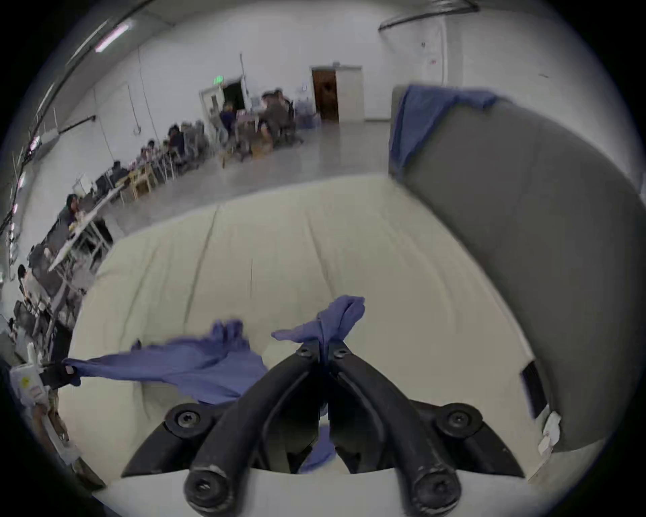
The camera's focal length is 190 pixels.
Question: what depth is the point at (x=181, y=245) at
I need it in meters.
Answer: About 0.684m.

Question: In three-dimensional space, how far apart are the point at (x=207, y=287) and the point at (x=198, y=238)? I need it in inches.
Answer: About 12.2in.

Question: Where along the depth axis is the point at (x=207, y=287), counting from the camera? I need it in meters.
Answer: About 0.521m.

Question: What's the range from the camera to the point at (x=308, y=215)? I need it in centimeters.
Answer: About 73.1cm.

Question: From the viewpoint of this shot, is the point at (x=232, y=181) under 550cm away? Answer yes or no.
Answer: Yes.

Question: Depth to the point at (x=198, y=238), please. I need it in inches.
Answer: About 27.8in.

